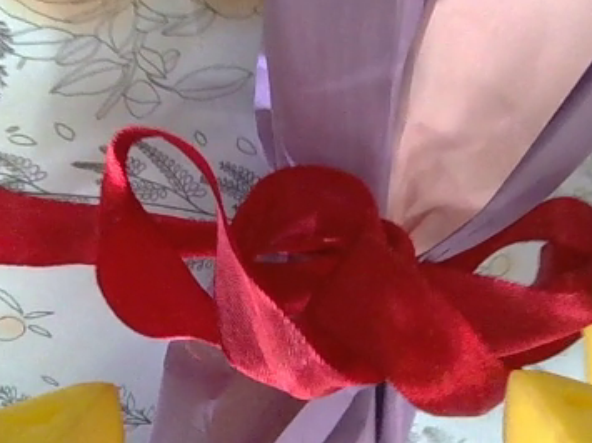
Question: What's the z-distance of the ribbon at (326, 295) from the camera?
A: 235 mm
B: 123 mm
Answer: B

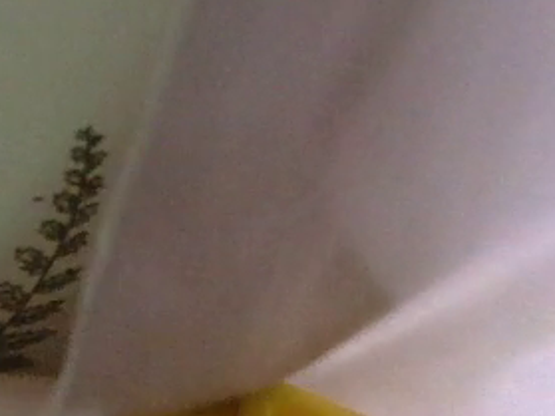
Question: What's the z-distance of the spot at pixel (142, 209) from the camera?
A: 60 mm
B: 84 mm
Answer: A

